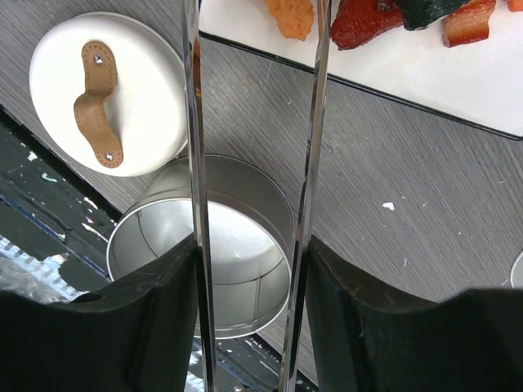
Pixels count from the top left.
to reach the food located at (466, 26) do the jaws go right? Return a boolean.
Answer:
true
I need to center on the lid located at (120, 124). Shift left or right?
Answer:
left
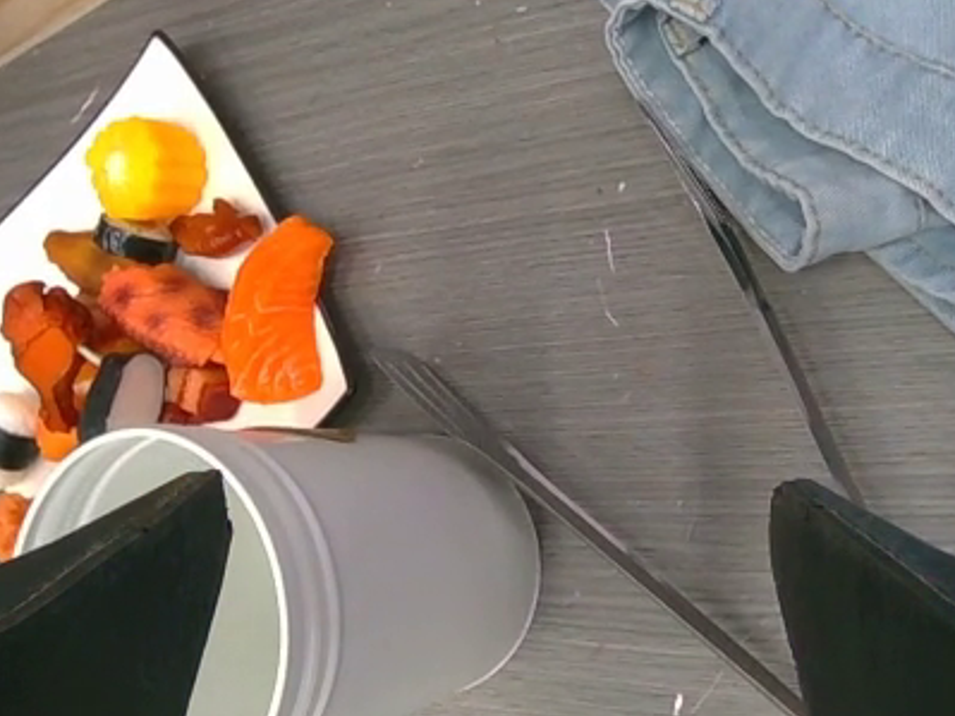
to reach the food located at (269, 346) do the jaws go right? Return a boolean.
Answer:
false
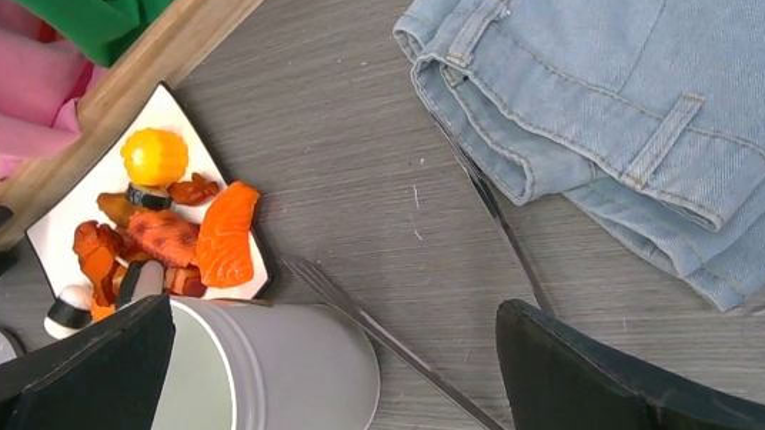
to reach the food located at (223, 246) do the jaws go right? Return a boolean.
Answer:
false
